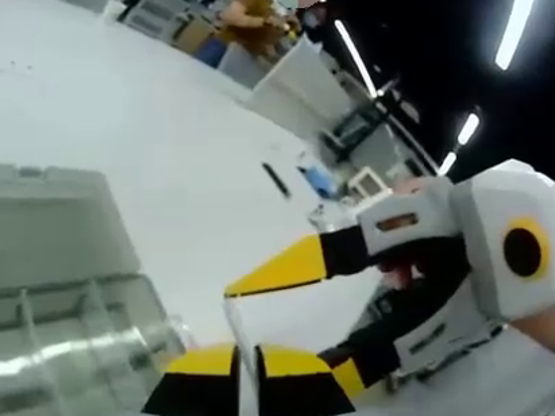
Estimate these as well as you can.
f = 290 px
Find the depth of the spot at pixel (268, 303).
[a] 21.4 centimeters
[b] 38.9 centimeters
[b] 38.9 centimeters
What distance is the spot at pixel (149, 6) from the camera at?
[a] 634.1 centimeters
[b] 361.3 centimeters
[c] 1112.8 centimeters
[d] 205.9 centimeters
[d] 205.9 centimeters
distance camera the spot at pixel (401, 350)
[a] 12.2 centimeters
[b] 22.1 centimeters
[a] 12.2 centimeters
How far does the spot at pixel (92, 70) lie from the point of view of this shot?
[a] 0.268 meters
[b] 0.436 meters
[b] 0.436 meters
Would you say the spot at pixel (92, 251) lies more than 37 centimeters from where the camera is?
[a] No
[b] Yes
[a] No
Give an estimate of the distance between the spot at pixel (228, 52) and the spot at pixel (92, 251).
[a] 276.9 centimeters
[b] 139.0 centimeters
[b] 139.0 centimeters
